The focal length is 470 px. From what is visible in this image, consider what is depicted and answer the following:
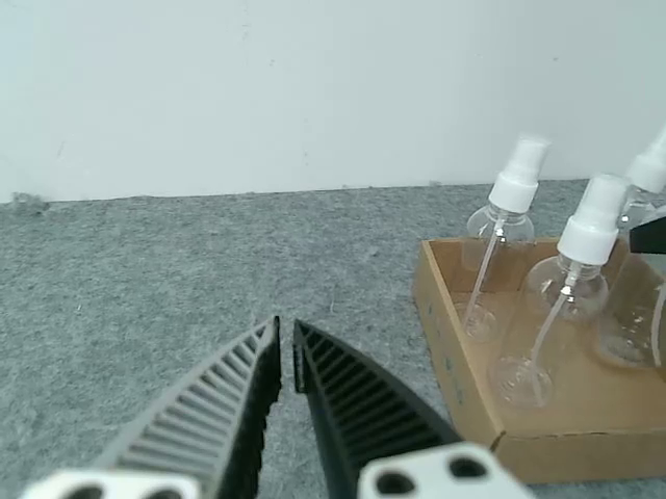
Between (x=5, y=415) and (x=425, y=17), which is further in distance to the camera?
(x=425, y=17)

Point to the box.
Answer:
(450, 347)

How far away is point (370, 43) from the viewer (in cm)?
46.9

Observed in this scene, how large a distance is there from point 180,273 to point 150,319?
57 millimetres

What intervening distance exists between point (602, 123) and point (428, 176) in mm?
211

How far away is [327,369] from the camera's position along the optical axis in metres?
0.110

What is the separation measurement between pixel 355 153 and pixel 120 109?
252mm

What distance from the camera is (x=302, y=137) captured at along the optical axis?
0.523 meters

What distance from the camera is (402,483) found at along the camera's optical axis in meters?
0.074

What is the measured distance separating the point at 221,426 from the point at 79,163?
1.654 ft

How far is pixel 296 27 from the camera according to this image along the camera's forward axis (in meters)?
0.452

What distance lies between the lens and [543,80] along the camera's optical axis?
51.4cm

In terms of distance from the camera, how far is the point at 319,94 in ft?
1.623

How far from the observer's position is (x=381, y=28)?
461 millimetres

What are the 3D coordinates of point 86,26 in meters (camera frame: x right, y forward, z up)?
(-0.221, 0.424, 0.205)

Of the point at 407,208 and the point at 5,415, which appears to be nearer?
the point at 5,415

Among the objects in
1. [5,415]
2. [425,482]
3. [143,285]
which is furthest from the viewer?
[143,285]

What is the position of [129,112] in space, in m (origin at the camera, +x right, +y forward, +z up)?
(-0.207, 0.481, 0.143)
